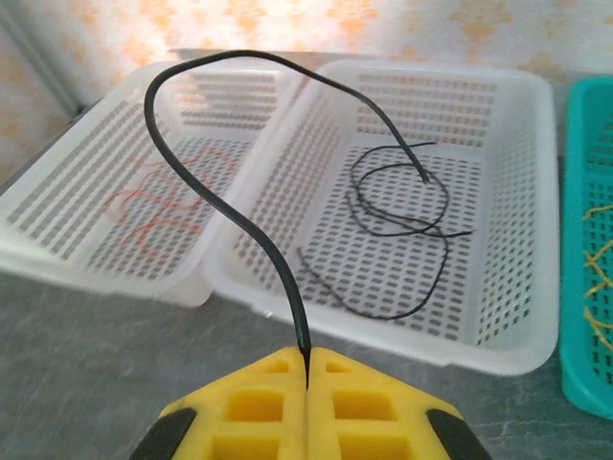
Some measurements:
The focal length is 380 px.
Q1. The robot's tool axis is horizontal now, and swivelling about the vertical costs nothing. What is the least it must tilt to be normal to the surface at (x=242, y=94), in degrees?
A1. Approx. 13°

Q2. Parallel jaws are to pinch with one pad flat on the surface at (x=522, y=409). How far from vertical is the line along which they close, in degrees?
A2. Approx. 0°

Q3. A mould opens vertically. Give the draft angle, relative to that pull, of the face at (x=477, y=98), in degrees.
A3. Approx. 14°

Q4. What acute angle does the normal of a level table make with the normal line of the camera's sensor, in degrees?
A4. Approx. 37°

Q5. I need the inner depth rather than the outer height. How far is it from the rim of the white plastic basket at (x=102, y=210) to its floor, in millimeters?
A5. Approx. 104 millimeters

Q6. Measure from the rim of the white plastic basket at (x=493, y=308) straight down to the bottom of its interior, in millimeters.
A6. Approx. 102 millimeters

